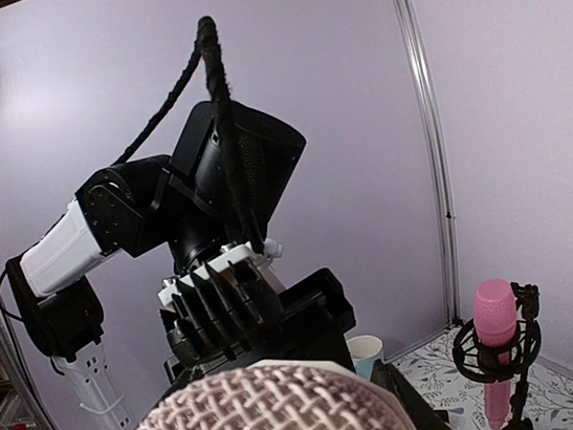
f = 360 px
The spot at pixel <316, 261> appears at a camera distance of 0.735 meters.
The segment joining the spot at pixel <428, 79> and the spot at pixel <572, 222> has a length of 0.451 meters.
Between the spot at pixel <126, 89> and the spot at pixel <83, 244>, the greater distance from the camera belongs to the spot at pixel <126, 89>.
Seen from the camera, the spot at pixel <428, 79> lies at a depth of 0.743 meters.
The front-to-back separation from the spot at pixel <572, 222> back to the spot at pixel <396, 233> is 0.303 meters.
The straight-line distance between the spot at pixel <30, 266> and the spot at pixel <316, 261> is 0.537 meters.
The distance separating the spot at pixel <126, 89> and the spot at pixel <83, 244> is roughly 0.403 meters.
